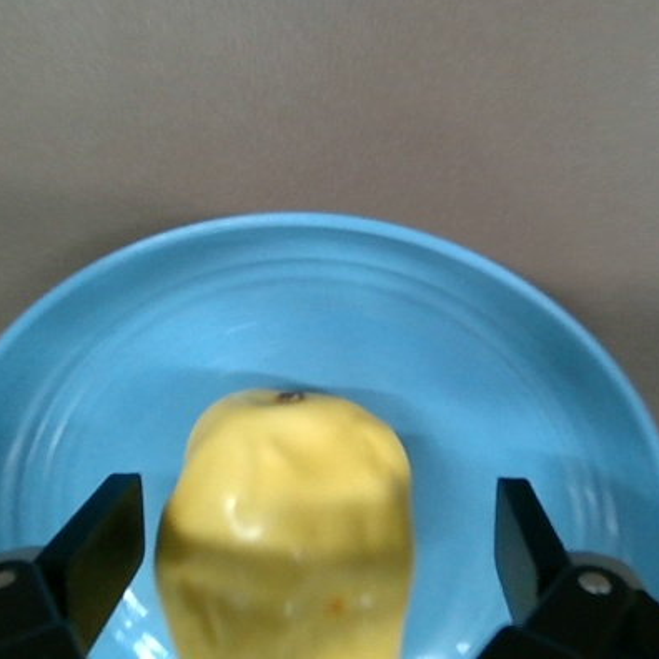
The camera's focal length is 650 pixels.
**Question:** how far left right up down to get on the plate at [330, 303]
Answer in inches. Round it. Number only. Use signs: + is right and up.
**Answer:** [0, 2]

**Question:** What is the separation between the fingertips and the potato? Answer in inches. Round it. Number only.
**Answer:** 1

